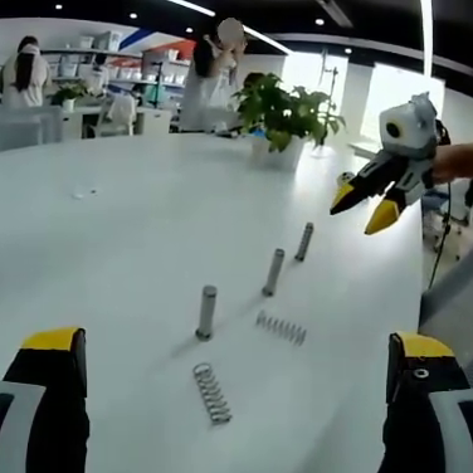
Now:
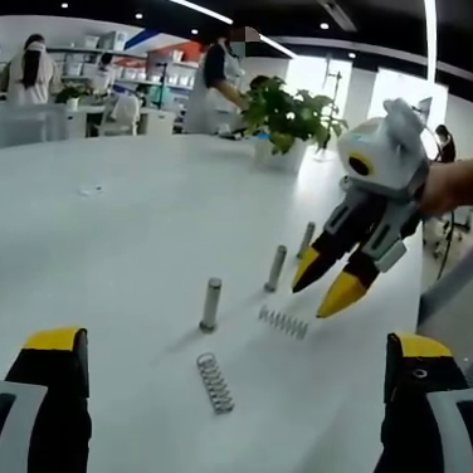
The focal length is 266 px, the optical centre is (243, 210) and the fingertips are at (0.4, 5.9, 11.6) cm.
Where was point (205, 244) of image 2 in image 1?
[201, 248]
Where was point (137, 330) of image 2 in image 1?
[133, 337]
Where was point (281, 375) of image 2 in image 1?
[279, 383]
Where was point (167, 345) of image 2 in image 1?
[164, 352]
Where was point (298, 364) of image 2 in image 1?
[296, 369]
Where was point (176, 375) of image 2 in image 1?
[173, 384]
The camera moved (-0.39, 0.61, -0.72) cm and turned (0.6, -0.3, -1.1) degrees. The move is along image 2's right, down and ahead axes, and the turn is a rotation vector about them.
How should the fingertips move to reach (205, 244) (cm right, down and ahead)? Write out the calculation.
In image 1: (201, 248)
Lens distortion: small
Without the rotation = (201, 248) rotated by (-0.6, 0.3, 1.1) degrees = (202, 250)
Shift in y = 250 - 244 = 6 px, too small to triangulate
Depth ≈ 37.6 cm
Right of the camera ≈ -5.5 cm
Down from the camera ≈ 4.9 cm
From the fingertips = (right, down, depth) - fingertips = (-5.5, 4.9, 37.6) - (0.4, 5.9, 11.6) = (-5.9, -1.0, 26.0) cm
Would the fingertips close on that exact spot? no
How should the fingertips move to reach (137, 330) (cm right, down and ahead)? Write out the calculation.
In image 1: (133, 337)
Lens distortion: too large to triangulate
Depth ≈ 21.0 cm
Right of the camera ≈ -9.6 cm
Down from the camera ≈ 10.9 cm
From the fingertips = (right, down, depth) - fingertips = (-9.6, 10.9, 21.0) - (0.4, 5.9, 11.6) = (-10.0, 5.0, 9.4) cm
Would the fingertips close on that exact spot? no
